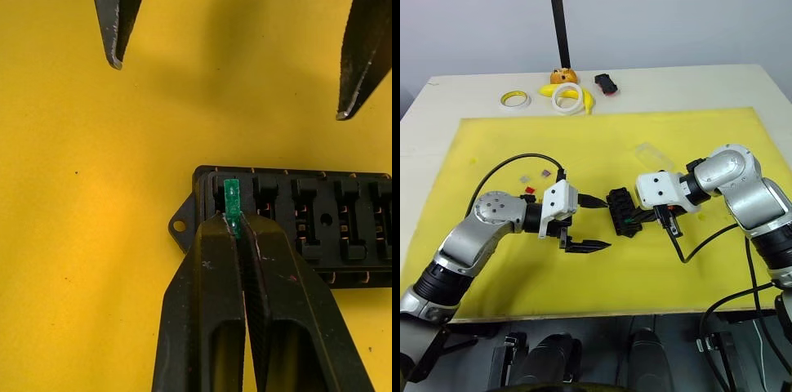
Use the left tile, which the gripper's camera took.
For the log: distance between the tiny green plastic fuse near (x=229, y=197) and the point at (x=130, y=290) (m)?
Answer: Close to 0.053 metres.
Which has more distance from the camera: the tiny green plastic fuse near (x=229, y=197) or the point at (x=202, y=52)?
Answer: The point at (x=202, y=52), I'd say.
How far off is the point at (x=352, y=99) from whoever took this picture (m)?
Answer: Roughly 0.095 metres.
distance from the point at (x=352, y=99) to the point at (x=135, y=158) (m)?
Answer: It comes to 0.082 metres.
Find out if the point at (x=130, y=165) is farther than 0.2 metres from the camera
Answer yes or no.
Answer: No
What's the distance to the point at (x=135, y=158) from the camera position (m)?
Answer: That's 0.132 metres.
